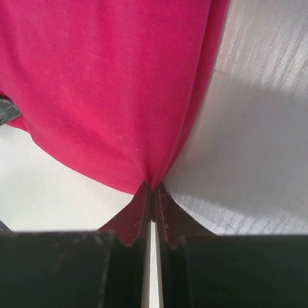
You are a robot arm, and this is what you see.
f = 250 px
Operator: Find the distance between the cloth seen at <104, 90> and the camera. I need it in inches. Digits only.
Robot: 5.5
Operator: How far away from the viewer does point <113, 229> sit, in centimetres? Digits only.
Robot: 7.9
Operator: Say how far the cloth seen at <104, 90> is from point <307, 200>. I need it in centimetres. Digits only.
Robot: 11.4
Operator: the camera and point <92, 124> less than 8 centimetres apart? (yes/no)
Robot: no
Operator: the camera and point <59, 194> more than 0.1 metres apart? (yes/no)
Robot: yes
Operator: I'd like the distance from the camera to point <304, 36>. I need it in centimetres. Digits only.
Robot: 8.8
